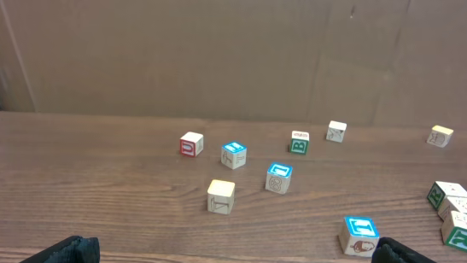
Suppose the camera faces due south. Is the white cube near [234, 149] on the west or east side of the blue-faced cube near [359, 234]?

east

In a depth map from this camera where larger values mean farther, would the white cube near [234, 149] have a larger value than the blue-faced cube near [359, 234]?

yes

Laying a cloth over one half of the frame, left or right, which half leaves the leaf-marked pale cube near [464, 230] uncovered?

left

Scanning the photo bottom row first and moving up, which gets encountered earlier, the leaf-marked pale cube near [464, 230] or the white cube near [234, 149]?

the leaf-marked pale cube

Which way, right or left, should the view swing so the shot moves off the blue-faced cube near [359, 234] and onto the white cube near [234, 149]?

left

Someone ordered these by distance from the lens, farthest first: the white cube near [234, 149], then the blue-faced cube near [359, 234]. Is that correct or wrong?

correct

